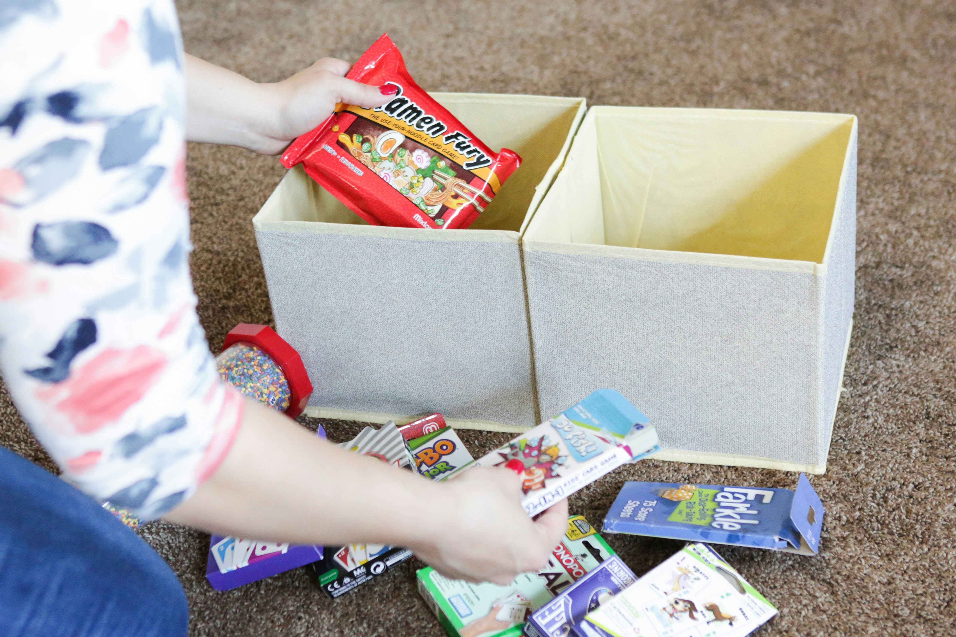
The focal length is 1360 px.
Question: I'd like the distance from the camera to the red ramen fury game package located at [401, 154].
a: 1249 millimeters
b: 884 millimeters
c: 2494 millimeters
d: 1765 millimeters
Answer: a

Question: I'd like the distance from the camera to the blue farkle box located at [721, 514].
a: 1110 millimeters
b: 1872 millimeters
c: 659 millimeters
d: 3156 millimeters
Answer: a

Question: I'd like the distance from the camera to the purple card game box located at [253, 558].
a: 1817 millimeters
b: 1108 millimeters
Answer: b

